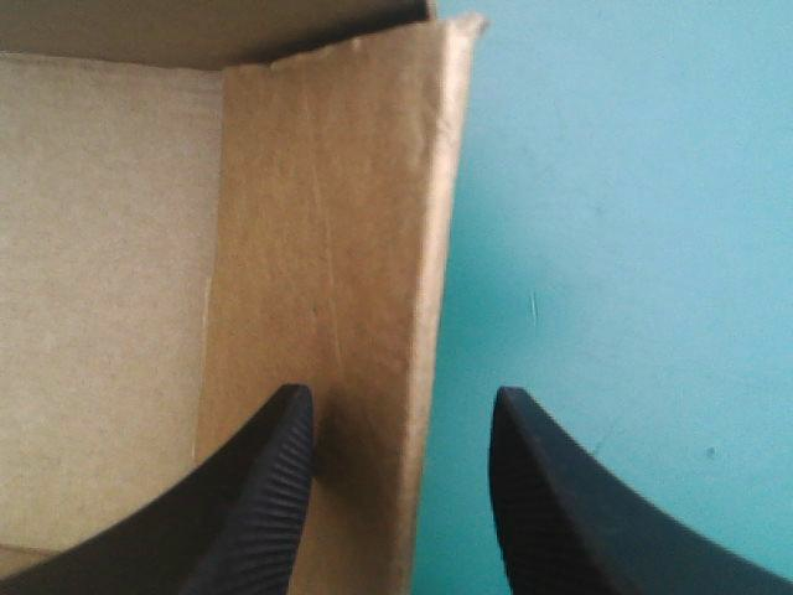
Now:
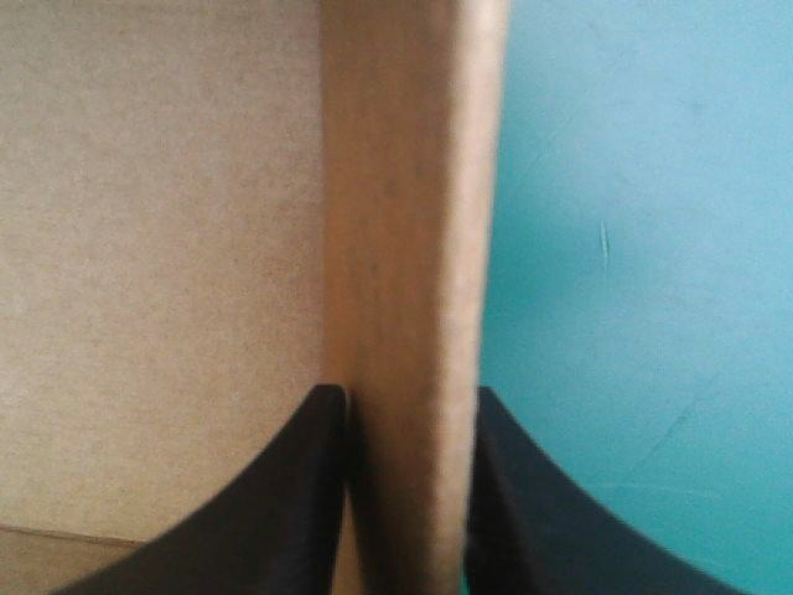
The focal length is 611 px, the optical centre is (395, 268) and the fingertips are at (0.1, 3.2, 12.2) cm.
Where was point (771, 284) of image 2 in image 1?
[658, 344]
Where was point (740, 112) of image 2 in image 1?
[634, 217]
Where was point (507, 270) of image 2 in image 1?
[454, 327]
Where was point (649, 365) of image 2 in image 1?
[569, 405]
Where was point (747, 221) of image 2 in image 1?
[641, 296]
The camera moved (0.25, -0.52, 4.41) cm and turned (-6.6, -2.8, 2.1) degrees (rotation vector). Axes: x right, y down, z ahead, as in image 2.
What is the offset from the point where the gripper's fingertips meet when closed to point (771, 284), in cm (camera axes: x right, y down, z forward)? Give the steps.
Same point in image 1: (658, 344)
Lens distortion: small
Corrected for the turn = (658, 344) rotated by (6.6, 2.8, -2.1) degrees = (694, 264)
Parallax in x = 694 - 771 = -77 px
Pixels from centre = 694 - 395 = 299 px
Depth = (focal length * move right - pixels from centre * move ahead) / parallax = (611 * 0.25 - 299 * 4.41) / (-77) = (152.75 - 1318.59) / (-77) = -1165.84 / (-77) = 15.1 cm
Right of the camera ~ 9.1 cm
Down from the camera ~ 0.4 cm
Offset = (right, down, depth) - fingertips = (9.1, 0.4, 15.1) - (0.1, 3.2, 12.2) = (9.0, -2.8, 2.9) cm
Would closing now pinch that exact spot? no
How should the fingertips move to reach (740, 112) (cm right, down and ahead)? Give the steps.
Same point in image 1: (634, 217)
Lens distortion: small
Corrected for the turn = (634, 217) rotated by (6.6, 2.8, -2.1) degrees = (670, 134)
Parallax in x = 670 - 740 = -70 px
Pixels from centre = 670 - 395 = 275 px
Depth = (focal length * move right - pixels from centre * move ahead) / parallax = (611 * 0.25 - 275 * 4.41) / (-70) = (152.75 - 1212.75) / (-70) = -1060 / (-70) = 15.1 cm
Right of the camera = (x - centre x) * depth / focal length = (740 - 395) * 15.1 / 611 = 8.5 cm
Down from the camera = (y - centre y) * depth / focal length = (112 - 268) * 15.1 / 611 = -3.9 cm
Offset = (right, down, depth) - fingertips = (8.5, -3.9, 15.1) - (0.1, 3.2, 12.2) = (8.4, -7.1, 2.9) cm
Would closing now pinch that exact spot? no
